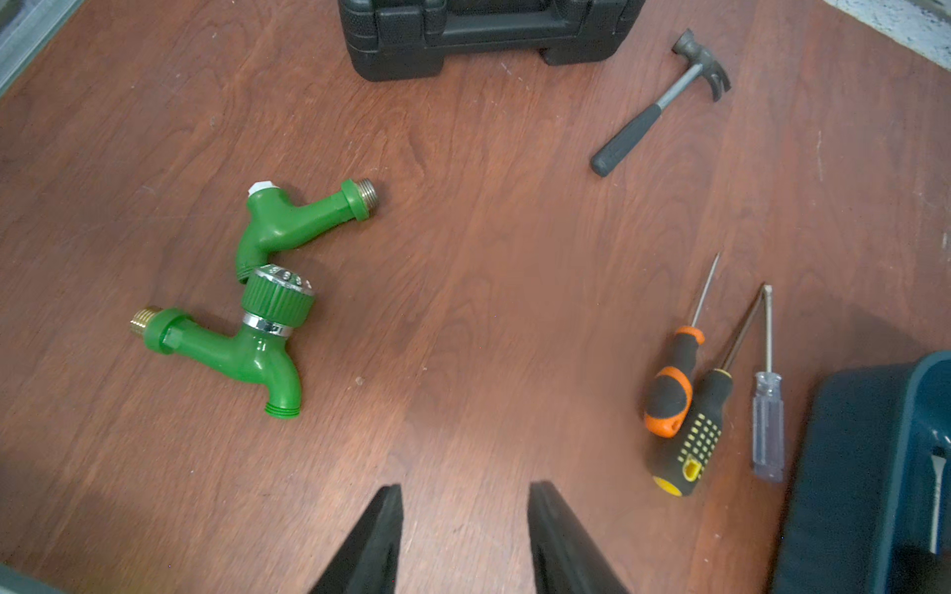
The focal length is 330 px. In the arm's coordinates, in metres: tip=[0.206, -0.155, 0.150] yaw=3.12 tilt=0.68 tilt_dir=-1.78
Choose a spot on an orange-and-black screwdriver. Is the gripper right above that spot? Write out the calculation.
Orange-and-black screwdriver: pixel (671, 390)
Spot straight below the gripper: (440, 418)
Gap right in the picture ≈ 0.164 m
Gap up in the picture ≈ 0.018 m
Picture right, in the arm's axes = (cos(yaw), sin(yaw)) = (cos(3.12), sin(3.12)) = (-1.000, 0.022)
Picture up, in the arm's axes = (-sin(yaw), cos(yaw)) = (-0.022, -1.000)
Move = gap right × picture right + gap up × picture up = 0.164 × (-1.000, 0.022) + 0.018 × (-0.022, -1.000) = (-0.164, -0.014) m
Target = tip + move = (0.206, -0.155) + (-0.164, -0.014) = (0.042, -0.169) m
Length of the move = √((-0.164)² + (-0.014)²) = 0.165 m
Lined up (within 0.02 m)? 0.165 ≥ 0.02, so no
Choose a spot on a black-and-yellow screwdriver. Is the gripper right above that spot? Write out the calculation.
Black-and-yellow screwdriver: pixel (685, 452)
Spot straight below the gripper: (440, 418)
Gap right in the picture ≈ 0.168 m
Gap up in the picture ≈ -0.021 m
Picture right, in the arm's axes = (cos(yaw), sin(yaw)) = (cos(3.12), sin(3.12)) = (-1.000, 0.022)
Picture up, in the arm's axes = (-sin(yaw), cos(yaw)) = (-0.022, -1.000)
Move = gap right × picture right + gap up × picture up = 0.168 × (-1.000, 0.022) + (-0.021) × (-0.022, -1.000) = (-0.168, 0.025) m
Target = tip + move = (0.206, -0.155) + (-0.168, 0.025) = (0.038, -0.130) m
Length of the move = √((-0.168)² + 0.025²) = 0.170 m
Lined up (within 0.02 m)? 0.170 ≥ 0.02, so no
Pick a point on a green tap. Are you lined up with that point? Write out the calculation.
Green tap: pixel (285, 225)
Spot straight below the gripper: (440, 418)
Gap right in the picture ≈ -0.108 m
Gap up in the picture ≈ 0.122 m
Picture right, in the arm's axes = (cos(yaw), sin(yaw)) = (cos(3.12), sin(3.12)) = (-1.000, 0.022)
Picture up, in the arm's axes = (-sin(yaw), cos(yaw)) = (-0.022, -1.000)
Move = gap right × picture right + gap up × picture up = -0.108 × (-1.000, 0.022) + 0.122 × (-0.022, -1.000) = (0.105, -0.124) m
Target = tip + move = (0.206, -0.155) + (0.105, -0.124) = (0.311, -0.279) m
Length of the move = √(0.105² + (-0.124)²) = 0.162 m
Lined up (within 0.02 m)? 0.162 ≥ 0.02, so no
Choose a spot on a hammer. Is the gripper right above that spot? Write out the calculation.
Hammer: pixel (705, 67)
Spot straight below the gripper: (440, 418)
Gap right in the picture ≈ 0.245 m
Gap up in the picture ≈ 0.293 m
Picture right, in the arm's axes = (cos(yaw), sin(yaw)) = (cos(3.12), sin(3.12)) = (-1.000, 0.022)
Picture up, in the arm's axes = (-sin(yaw), cos(yaw)) = (-0.022, -1.000)
Move = gap right × picture right + gap up × picture up = 0.245 × (-1.000, 0.022) + 0.293 × (-0.022, -1.000) = (-0.251, -0.288) m
Target = tip + move = (0.206, -0.155) + (-0.251, -0.288) = (-0.045, -0.443) m
Length of the move = √((-0.251)² + (-0.288)²) = 0.382 m
Lined up (within 0.02 m)? 0.382 ≥ 0.02, so no
